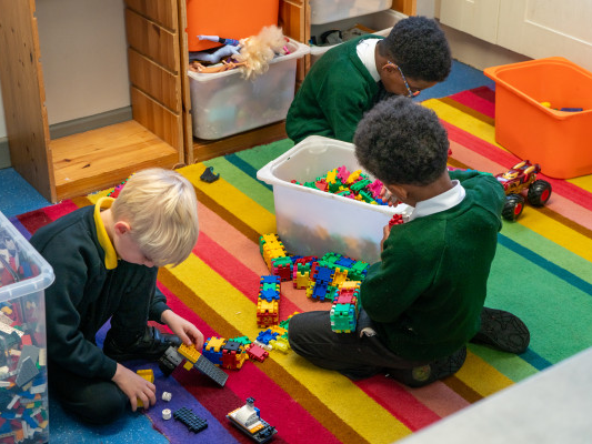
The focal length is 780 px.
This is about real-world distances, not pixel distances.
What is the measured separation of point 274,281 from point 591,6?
1.59 metres

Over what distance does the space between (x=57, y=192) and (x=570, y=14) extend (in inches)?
74.9

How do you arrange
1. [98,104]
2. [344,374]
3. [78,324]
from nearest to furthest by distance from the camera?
[78,324] → [344,374] → [98,104]

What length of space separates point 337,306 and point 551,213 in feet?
3.28

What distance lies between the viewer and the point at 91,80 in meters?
2.69

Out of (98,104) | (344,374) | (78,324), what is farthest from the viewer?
(98,104)

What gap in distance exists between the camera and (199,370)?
177cm

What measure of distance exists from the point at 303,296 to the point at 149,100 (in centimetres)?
103

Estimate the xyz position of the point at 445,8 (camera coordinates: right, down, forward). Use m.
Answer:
(0.64, -0.91, 3.33)

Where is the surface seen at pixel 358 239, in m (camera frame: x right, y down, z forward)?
(0.17, 0.05, 2.08)

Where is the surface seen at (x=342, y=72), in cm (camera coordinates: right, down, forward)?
(13, -42, 222)

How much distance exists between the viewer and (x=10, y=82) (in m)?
2.39

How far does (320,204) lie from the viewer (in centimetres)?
206

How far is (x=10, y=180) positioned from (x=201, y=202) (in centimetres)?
64

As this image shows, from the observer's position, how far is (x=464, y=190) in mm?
1581

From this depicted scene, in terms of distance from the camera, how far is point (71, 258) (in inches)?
58.4

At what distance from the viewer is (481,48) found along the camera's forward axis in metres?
3.33

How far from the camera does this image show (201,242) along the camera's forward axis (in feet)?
7.45

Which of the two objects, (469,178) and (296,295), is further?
(296,295)

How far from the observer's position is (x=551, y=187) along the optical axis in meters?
2.52

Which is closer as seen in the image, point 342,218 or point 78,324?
point 78,324

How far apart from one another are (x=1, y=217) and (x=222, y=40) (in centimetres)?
123
